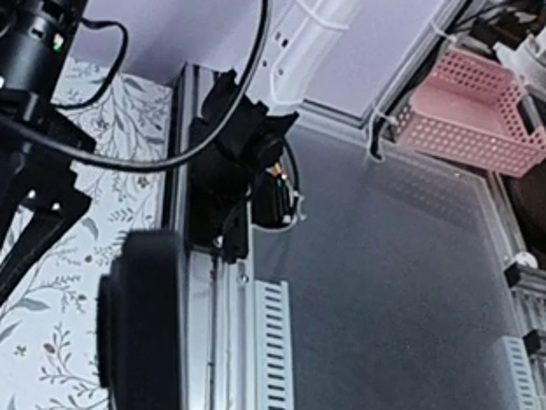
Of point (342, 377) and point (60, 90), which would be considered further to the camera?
point (60, 90)

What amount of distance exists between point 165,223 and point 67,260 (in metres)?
0.120

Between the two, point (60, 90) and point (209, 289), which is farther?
point (60, 90)

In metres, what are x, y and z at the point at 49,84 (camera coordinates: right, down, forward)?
(-0.110, -0.060, 0.278)

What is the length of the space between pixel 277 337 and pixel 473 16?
1.608 ft

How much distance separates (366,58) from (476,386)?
0.458 meters

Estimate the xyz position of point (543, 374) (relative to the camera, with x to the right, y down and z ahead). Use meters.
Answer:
(0.379, 0.228, 0.751)

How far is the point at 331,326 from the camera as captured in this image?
633 mm

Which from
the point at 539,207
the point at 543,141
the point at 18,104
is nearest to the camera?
the point at 18,104

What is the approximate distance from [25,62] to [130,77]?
1.631 feet

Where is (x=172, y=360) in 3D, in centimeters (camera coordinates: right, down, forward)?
(-1.1, 1.8, 6.5)

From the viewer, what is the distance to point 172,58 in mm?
803

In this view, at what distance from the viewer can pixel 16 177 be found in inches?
9.02

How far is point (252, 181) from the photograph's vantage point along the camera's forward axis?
25.45 inches

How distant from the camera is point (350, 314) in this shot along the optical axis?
657 millimetres

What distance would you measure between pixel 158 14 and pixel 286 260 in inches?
14.26

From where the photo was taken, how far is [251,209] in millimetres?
683

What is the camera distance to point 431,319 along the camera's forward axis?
0.711 meters

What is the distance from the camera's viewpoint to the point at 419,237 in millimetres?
801

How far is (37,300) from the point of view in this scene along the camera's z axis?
49.4cm

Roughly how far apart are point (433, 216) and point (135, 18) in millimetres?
498

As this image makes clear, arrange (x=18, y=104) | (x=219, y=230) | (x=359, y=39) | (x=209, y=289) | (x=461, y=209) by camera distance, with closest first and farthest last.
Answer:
(x=18, y=104)
(x=209, y=289)
(x=219, y=230)
(x=359, y=39)
(x=461, y=209)

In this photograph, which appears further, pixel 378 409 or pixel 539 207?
pixel 539 207
